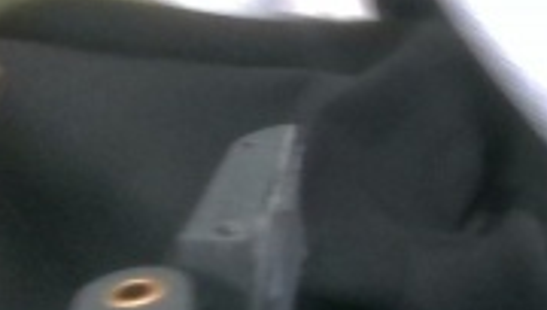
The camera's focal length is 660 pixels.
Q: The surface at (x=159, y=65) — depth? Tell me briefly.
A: In this image, the depth of the surface at (x=159, y=65) is roughly 278 millimetres.
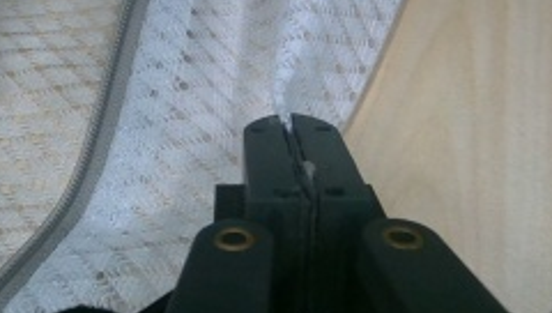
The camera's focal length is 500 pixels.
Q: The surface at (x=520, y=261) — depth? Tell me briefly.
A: In this image, the depth of the surface at (x=520, y=261) is roughly 113 millimetres.
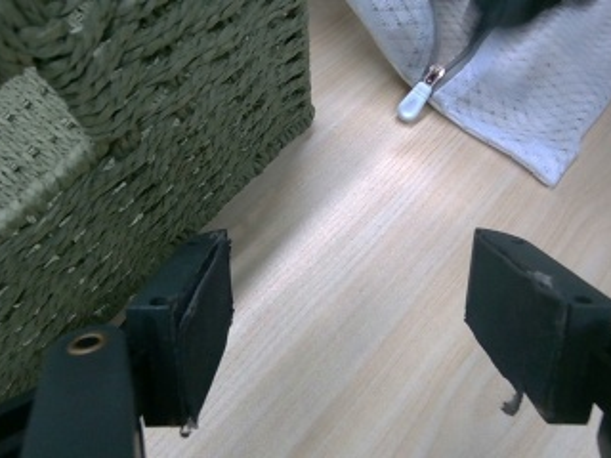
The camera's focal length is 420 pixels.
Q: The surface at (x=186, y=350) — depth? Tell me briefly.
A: In this image, the depth of the surface at (x=186, y=350) is roughly 71 millimetres.
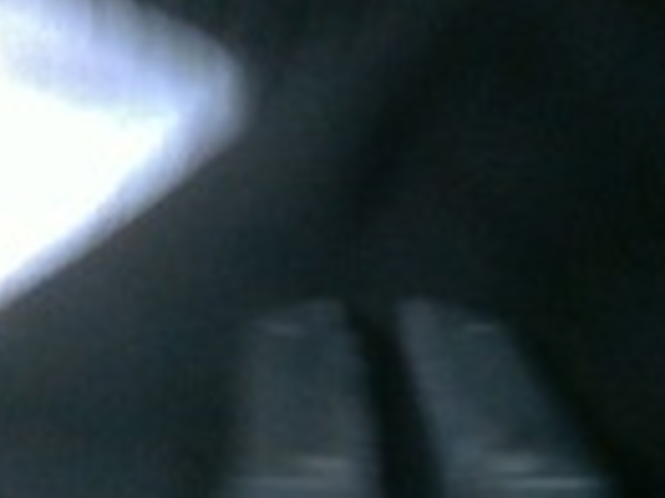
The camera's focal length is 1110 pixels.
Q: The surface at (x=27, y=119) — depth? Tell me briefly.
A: In this image, the depth of the surface at (x=27, y=119) is roughly 119 millimetres.
